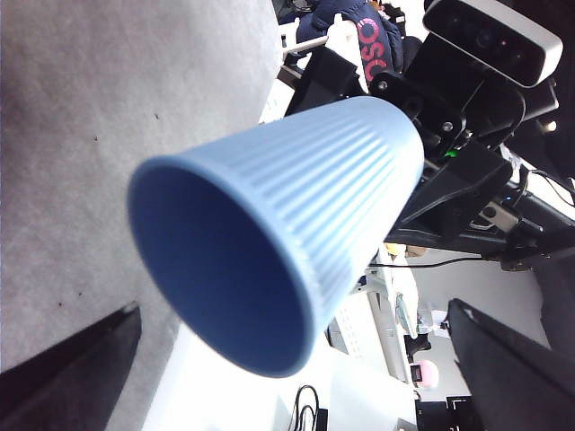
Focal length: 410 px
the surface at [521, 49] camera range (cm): 19.1
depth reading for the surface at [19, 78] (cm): 21.3
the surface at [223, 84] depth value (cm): 47.5
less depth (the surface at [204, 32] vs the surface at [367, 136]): surface at [367, 136]
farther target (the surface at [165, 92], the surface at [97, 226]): surface at [165, 92]
